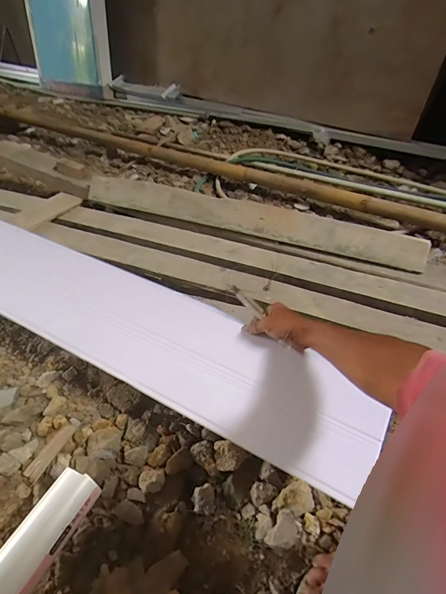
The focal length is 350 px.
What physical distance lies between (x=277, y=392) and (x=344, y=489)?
0.175 m

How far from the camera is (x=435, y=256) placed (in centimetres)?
117.5

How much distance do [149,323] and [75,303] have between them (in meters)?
0.188

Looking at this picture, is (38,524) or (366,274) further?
(366,274)

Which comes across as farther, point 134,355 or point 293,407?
point 134,355

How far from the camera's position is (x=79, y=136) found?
77.49 inches

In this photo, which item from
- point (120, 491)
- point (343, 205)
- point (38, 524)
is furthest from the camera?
point (343, 205)

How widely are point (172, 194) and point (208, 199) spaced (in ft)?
0.459

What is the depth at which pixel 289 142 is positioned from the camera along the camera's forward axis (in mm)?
1898

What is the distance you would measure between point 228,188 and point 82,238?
735mm

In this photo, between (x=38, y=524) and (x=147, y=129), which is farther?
(x=147, y=129)

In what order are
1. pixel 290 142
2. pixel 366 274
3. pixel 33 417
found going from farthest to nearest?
1. pixel 290 142
2. pixel 366 274
3. pixel 33 417

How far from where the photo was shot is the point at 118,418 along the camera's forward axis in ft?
2.381

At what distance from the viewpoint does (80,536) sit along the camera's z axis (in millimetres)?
596

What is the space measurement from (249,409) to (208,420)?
0.247 ft

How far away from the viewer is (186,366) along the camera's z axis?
2.168ft

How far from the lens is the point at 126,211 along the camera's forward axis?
4.066 feet

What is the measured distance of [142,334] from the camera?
2.319 ft

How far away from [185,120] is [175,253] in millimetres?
1515

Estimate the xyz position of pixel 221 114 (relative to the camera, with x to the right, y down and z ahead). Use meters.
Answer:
(-0.009, -1.141, 2.162)

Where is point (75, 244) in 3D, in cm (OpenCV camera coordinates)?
(-46.4, -16.6, 108.5)

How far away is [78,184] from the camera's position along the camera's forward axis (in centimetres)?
129.4

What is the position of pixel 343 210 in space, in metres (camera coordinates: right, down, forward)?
(0.478, -0.345, 1.373)
